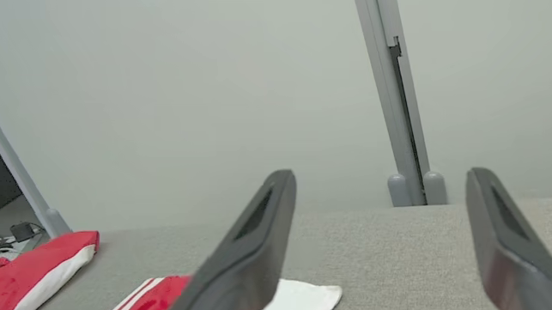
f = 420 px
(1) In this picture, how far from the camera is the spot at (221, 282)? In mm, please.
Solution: 78mm
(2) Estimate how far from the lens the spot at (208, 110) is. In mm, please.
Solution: 893mm
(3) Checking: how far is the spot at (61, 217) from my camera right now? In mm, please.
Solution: 1247mm
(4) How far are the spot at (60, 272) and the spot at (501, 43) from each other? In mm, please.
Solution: 659mm
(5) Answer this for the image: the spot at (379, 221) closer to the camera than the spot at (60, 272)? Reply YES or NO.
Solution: YES
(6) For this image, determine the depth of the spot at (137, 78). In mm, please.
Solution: 933mm
